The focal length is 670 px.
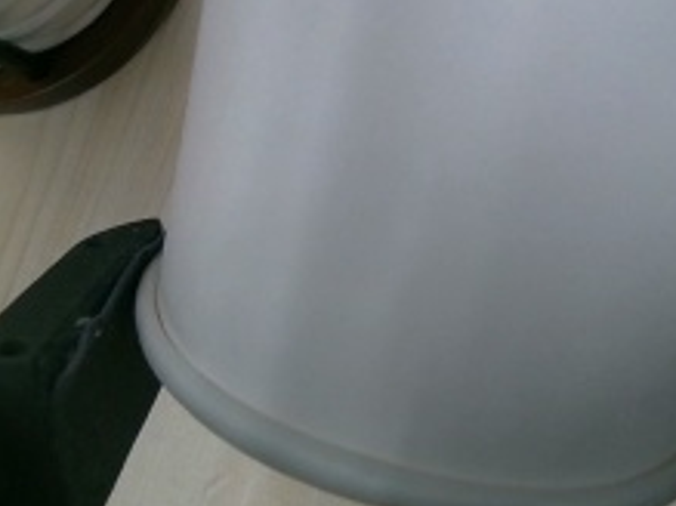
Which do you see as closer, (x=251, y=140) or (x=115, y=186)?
(x=251, y=140)

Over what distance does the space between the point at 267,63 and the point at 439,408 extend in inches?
1.42

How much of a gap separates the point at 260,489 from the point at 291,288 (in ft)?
0.448

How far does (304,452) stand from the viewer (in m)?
0.065

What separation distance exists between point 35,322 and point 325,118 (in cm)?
3.8

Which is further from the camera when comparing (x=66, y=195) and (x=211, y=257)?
(x=66, y=195)

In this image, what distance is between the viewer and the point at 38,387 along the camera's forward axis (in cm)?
6.6

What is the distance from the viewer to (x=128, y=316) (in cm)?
8.3

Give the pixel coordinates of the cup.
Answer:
(470,155)

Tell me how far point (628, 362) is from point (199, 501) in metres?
0.151

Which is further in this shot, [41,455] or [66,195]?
[66,195]

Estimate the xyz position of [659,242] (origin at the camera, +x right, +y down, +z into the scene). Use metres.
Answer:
(0.030, -0.001, 0.061)

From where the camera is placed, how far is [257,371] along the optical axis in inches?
2.66

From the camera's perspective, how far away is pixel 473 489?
0.210ft

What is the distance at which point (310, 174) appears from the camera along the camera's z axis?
6.2cm

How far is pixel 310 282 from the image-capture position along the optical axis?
6.4 cm

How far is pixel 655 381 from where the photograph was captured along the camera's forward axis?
66 mm

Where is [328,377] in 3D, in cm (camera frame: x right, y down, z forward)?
(-0.1, 1.2, 6.5)
